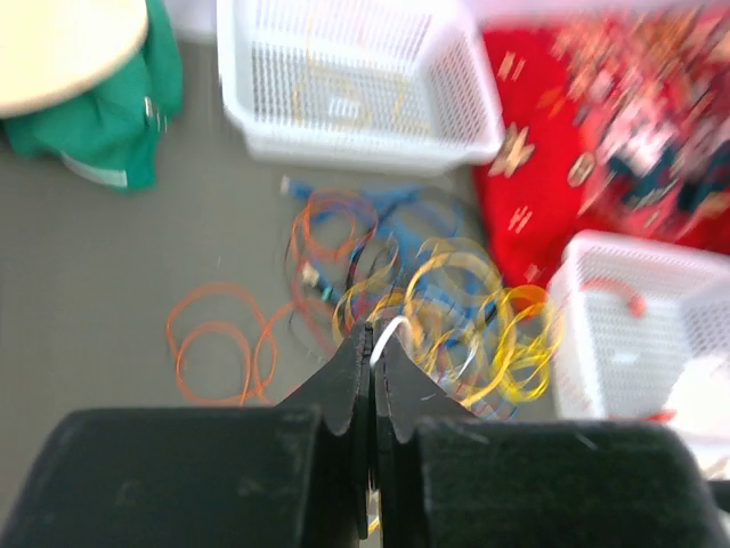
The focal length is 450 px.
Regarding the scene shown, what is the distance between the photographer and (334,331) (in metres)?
0.511

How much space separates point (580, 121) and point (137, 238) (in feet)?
1.859

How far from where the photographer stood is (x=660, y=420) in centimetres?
61.9

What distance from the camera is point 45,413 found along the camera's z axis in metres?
0.392

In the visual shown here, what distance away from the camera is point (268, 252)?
0.519 metres

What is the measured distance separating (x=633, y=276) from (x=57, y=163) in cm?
75.4

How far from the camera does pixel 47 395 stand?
0.397 meters

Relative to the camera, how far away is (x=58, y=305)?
16.71 inches

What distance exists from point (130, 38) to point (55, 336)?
0.943ft

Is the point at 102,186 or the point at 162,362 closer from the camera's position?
the point at 162,362

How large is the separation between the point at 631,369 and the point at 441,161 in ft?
1.345

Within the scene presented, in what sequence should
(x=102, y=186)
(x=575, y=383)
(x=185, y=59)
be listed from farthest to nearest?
1. (x=185, y=59)
2. (x=575, y=383)
3. (x=102, y=186)

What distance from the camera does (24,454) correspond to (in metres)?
0.377

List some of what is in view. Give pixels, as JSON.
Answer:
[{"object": "white cable", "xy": [389, 332]}]

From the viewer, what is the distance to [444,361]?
1.794 ft

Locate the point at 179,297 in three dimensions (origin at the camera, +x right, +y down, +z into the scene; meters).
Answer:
(-0.201, 0.024, 0.467)

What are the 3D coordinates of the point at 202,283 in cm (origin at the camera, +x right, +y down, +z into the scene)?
(-18.2, 1.0, 48.0)

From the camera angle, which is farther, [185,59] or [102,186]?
[185,59]
